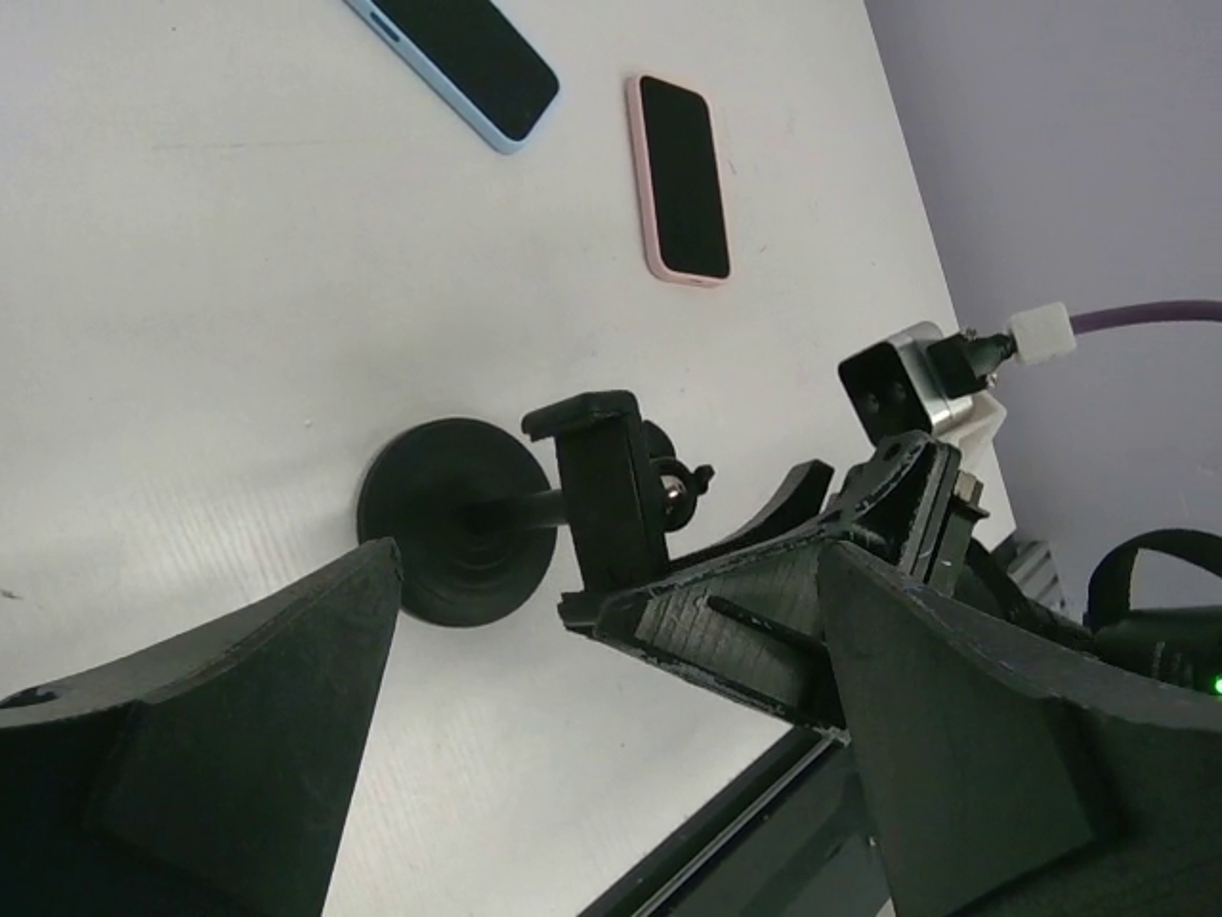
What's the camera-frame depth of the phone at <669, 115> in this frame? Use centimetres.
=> 53.9
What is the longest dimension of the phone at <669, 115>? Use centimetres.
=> 14.9
